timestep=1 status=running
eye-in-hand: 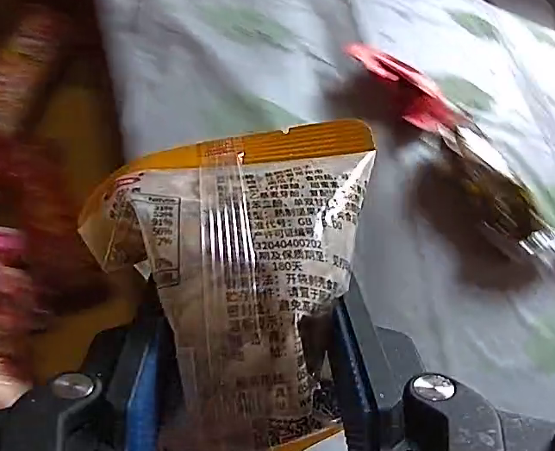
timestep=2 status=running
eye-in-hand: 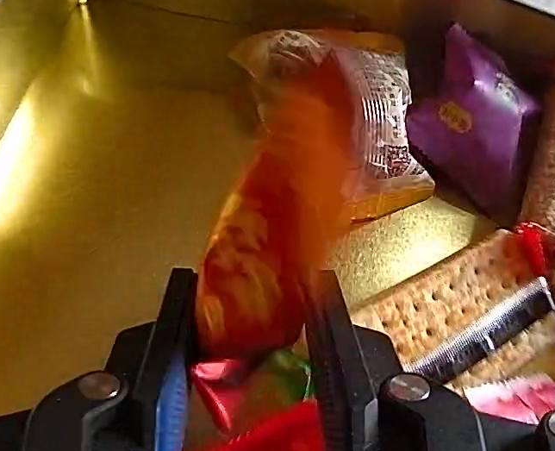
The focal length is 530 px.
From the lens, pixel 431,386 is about 8 centimetres away.
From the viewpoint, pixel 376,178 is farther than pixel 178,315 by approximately 8 centimetres.
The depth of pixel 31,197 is 18 centimetres.
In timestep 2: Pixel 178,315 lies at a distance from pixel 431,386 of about 5 centimetres.
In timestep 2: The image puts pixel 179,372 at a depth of 9 centimetres.
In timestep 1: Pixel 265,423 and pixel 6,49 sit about 23 centimetres from each other.
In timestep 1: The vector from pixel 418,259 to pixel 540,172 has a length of 17 centimetres.
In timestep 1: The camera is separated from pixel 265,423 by 10 centimetres.
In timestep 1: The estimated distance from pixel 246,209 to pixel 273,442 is 5 centimetres.
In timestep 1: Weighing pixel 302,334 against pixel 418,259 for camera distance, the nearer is pixel 302,334.
